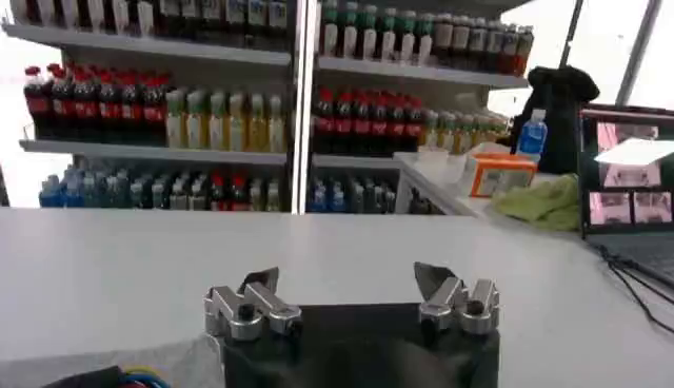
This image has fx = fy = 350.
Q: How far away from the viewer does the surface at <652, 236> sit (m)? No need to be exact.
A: 0.7 meters.
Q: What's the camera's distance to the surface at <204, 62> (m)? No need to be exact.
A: 1.2 meters.
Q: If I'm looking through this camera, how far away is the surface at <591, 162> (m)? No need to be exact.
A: 0.7 meters.
